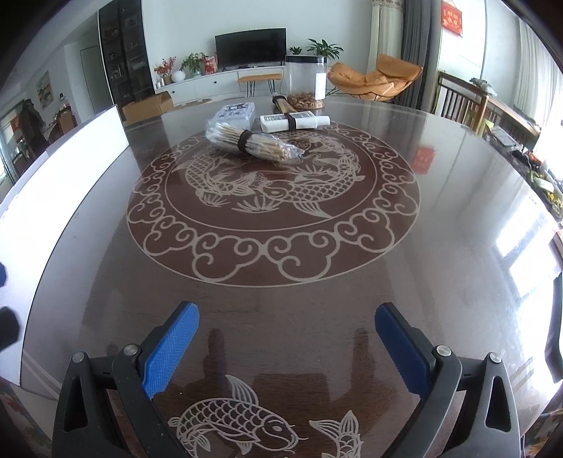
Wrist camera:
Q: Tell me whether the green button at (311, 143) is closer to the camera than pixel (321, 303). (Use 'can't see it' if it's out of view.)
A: can't see it
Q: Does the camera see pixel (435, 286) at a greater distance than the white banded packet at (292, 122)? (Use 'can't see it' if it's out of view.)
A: nope
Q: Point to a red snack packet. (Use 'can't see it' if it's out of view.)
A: can't see it
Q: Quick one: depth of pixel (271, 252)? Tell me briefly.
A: The picture puts pixel (271, 252) at a depth of 16.3 centimeters.
